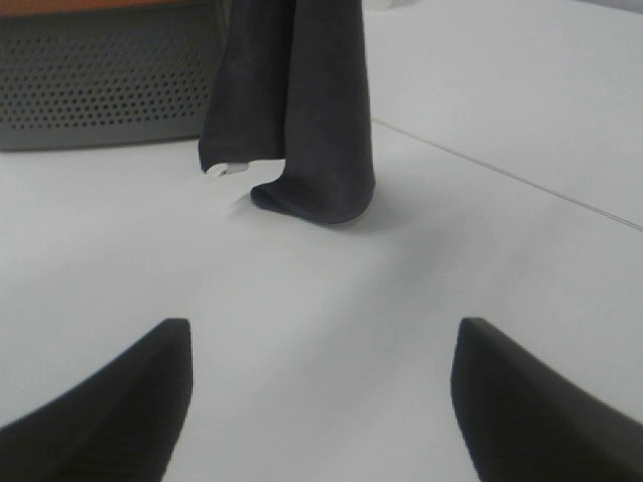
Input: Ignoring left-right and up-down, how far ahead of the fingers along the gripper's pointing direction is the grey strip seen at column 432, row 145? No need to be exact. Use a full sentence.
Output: Moving straight along its axis, the tool tip reaches the level of the grey strip seen at column 432, row 145 after 0.36 m.
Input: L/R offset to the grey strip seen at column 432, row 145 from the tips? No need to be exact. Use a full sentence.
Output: The lateral offset of the grey strip seen at column 432, row 145 from the gripper fingertips is 0.11 m right.
